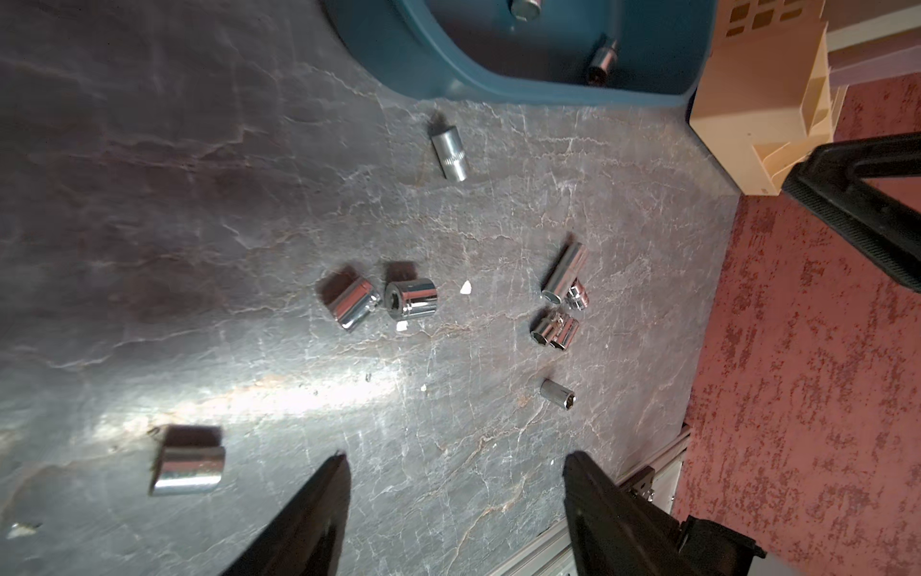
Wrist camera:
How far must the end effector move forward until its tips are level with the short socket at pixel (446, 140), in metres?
About 0.115 metres

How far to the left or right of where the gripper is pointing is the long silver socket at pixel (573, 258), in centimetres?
Right 9.3 centimetres

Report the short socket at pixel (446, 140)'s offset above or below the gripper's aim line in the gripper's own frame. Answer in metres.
Up 0.076 metres

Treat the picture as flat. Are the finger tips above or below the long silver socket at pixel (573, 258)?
Below

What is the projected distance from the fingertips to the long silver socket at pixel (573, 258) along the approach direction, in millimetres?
About 175 millimetres

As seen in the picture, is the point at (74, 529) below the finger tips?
Yes

